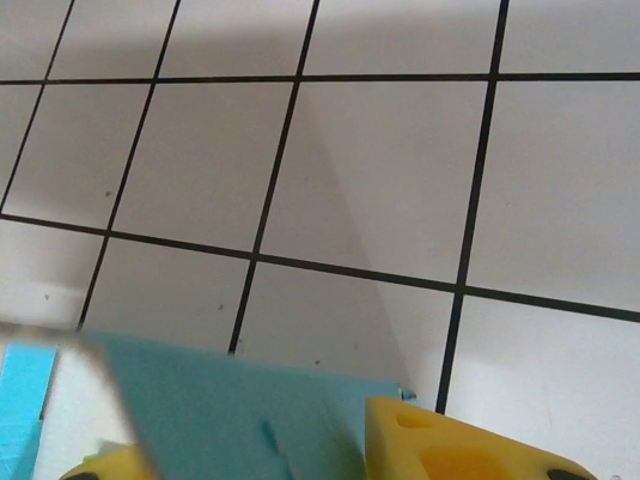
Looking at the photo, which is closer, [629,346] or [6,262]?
[629,346]

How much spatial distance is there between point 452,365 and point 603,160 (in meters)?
0.104

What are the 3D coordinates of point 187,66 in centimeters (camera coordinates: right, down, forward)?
(-8.1, -10.6, 28.8)

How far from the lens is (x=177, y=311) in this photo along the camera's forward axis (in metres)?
0.244

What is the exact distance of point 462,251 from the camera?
0.204 metres

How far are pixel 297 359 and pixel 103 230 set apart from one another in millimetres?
145

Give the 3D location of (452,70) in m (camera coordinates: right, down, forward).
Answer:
(0.063, -0.081, 0.229)

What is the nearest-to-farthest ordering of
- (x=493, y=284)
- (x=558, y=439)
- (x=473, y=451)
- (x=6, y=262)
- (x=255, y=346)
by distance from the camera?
1. (x=473, y=451)
2. (x=558, y=439)
3. (x=493, y=284)
4. (x=255, y=346)
5. (x=6, y=262)

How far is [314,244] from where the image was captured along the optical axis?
0.228 metres

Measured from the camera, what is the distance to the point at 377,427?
7.7cm

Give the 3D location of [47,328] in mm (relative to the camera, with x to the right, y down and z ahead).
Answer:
(-160, 52, 271)

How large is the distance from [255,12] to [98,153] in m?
0.130

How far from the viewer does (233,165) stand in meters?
0.256

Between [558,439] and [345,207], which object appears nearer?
[558,439]

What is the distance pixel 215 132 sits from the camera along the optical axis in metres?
0.267

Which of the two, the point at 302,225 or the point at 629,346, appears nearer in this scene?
the point at 629,346

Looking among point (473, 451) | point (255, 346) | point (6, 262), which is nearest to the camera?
point (473, 451)

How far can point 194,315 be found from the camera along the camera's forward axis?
0.788 ft

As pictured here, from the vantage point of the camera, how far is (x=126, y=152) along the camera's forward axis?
28.6cm

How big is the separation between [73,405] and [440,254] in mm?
208

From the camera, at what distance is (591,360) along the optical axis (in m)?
0.178

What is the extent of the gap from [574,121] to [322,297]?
133 mm

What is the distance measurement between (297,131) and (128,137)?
0.114 meters
